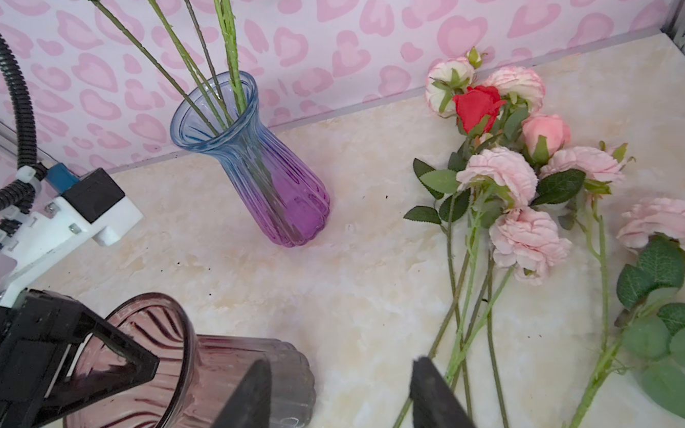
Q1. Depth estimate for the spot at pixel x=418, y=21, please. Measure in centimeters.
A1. I'd say 49.6 cm.

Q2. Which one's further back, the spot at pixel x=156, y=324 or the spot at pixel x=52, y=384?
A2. The spot at pixel x=156, y=324 is the farther one.

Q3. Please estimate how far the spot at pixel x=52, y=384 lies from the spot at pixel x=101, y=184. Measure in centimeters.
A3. Just about 11.5 cm.

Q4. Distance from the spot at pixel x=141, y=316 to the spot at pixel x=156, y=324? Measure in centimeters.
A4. Close to 1.4 cm.

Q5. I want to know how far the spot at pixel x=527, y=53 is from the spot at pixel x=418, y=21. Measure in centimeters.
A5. Best guess: 18.9 cm.

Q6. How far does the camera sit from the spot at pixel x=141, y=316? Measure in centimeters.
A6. I'd say 25.8 cm.

